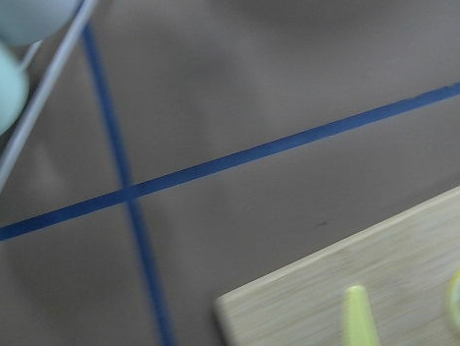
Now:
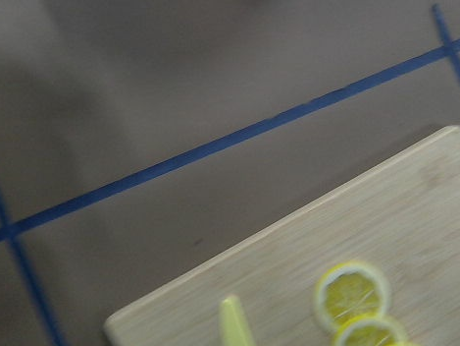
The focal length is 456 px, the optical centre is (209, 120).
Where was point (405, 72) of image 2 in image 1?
out of view
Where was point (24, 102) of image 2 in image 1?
[161, 62]
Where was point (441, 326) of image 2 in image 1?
out of view
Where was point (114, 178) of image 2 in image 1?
[245, 146]
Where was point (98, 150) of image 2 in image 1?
[231, 116]
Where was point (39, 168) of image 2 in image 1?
[171, 129]
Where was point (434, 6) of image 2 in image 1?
out of view
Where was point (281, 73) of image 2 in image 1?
[424, 53]
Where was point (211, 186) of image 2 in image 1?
[346, 163]
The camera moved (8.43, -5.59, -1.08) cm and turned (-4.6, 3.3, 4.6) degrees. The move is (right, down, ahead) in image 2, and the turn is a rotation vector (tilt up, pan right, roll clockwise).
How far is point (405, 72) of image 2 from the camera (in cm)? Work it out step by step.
Same point in image 1: out of view, so can't triangulate
Depth ~ 38.3 cm
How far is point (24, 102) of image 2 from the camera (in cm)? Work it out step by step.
Same point in image 1: (161, 62)
Lens distortion: small
Corrected for the turn = (161, 62) rotated by (4.6, -3.3, -4.6) degrees = (127, 29)
Shift in x = 127 - 24 = 103 px
Pixels from centre = 127 - 209 = -82 px
Depth = (focal length * move right - pixels from centre * move ahead) / shift = (456 * 8.43 - (-82) * (-1.08)) / 103 = (3844.08 - 88.56) / 103 = 3755.52 / 103 = 36.5 cm
